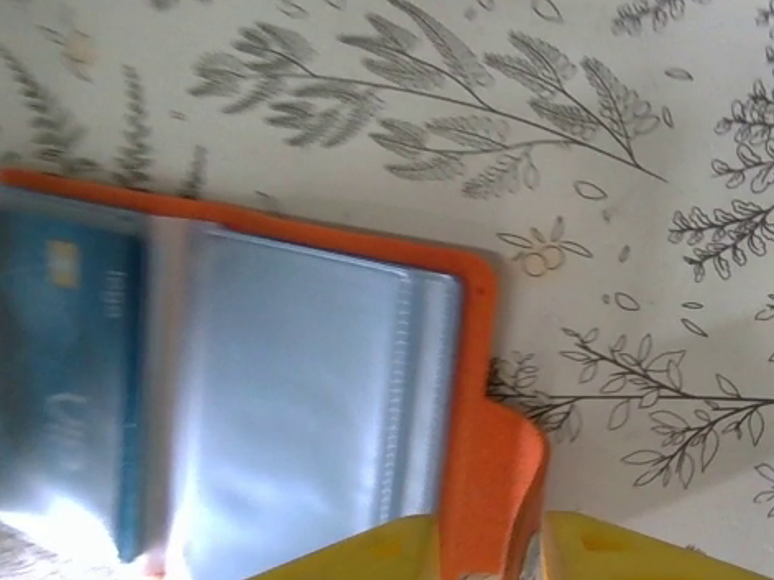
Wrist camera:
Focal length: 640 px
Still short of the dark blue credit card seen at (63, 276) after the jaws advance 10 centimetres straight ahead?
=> no
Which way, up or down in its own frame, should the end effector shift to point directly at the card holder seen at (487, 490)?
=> down
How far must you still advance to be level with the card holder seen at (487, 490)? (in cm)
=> approx. 4.0 centimetres
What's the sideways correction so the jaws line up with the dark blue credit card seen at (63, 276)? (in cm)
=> left by 10.5 centimetres
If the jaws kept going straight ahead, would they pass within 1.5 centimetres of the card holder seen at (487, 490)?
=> no
